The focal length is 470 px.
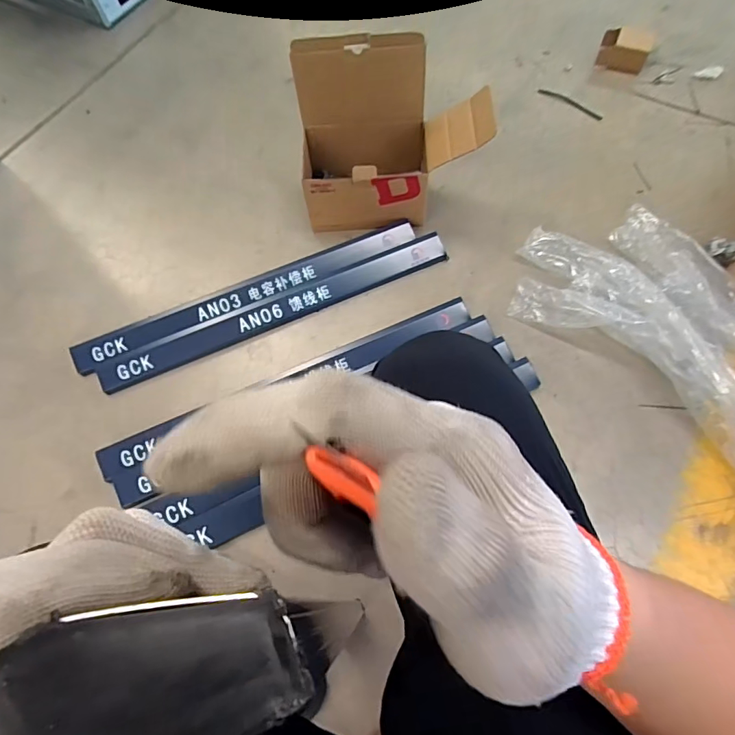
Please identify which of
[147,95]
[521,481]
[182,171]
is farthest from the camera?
[147,95]

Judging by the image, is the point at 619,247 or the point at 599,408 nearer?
the point at 599,408

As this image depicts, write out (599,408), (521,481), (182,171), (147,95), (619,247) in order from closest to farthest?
(521,481)
(599,408)
(619,247)
(182,171)
(147,95)

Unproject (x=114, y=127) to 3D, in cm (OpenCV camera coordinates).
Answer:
(-75.2, -71.6, 141.0)

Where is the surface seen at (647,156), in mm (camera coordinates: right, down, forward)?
(743, -559, 1256)

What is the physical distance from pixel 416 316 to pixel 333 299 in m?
0.194

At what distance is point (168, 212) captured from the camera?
1238 millimetres

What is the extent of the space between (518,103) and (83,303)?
50.81 inches

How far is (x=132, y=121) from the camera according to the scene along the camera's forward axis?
1.415 m

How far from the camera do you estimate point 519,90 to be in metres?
1.387

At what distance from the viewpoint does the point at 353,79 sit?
101.1cm

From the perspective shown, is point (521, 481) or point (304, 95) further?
point (304, 95)

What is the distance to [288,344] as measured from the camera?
1.054m

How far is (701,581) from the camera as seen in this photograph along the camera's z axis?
840mm

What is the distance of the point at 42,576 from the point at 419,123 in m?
1.173

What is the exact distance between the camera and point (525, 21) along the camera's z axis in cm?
148.5

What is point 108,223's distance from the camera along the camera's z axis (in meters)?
1.240

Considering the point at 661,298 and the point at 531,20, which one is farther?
the point at 531,20

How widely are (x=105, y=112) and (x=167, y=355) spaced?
0.936 m

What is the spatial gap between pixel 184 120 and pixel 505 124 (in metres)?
0.929

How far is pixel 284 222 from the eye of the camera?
46.85 inches

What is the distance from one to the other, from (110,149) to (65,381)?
30.13 inches

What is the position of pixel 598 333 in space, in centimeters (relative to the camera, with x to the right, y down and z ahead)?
(50.9, -7.5, 104.1)
